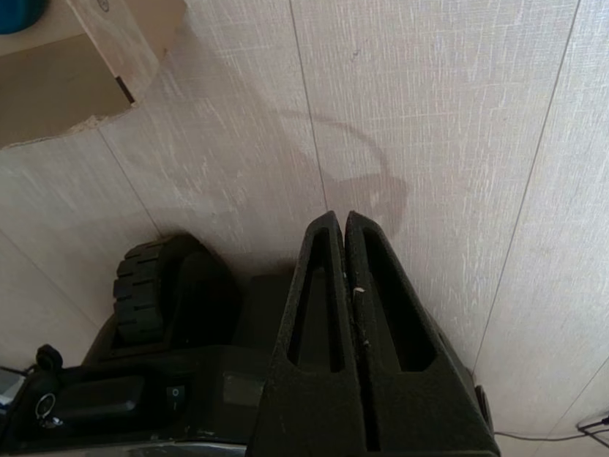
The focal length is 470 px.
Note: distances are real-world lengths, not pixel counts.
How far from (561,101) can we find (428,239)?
0.639ft

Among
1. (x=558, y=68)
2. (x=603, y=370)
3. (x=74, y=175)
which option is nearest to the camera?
(x=558, y=68)

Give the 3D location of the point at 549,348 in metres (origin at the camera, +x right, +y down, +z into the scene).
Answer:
(0.359, 0.176, 0.688)

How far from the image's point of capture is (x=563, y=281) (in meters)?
0.565

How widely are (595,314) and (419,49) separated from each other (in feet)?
1.509

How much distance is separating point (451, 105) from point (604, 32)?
0.375 feet

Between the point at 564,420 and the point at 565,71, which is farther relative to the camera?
the point at 564,420

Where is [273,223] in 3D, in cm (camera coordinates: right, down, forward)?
(-3.5, -0.5, 52.4)

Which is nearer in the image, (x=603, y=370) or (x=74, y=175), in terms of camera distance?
(x=74, y=175)

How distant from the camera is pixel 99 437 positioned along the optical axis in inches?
14.87

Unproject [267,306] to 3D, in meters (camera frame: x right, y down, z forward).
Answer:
(-0.039, 0.081, 0.490)

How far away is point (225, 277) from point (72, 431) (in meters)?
0.237

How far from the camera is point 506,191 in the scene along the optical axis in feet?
1.518

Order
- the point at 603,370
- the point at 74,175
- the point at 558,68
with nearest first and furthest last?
the point at 558,68 → the point at 74,175 → the point at 603,370

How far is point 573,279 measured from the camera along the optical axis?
0.561 m

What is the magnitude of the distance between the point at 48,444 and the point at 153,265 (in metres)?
0.179

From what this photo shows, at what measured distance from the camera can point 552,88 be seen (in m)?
0.378

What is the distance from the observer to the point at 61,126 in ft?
0.989

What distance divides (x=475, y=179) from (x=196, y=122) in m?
0.267

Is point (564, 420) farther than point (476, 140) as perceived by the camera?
Yes

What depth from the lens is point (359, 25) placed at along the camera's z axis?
35.3 centimetres

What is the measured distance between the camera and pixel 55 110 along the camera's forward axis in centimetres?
31.5

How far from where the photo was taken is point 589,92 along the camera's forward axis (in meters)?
0.377
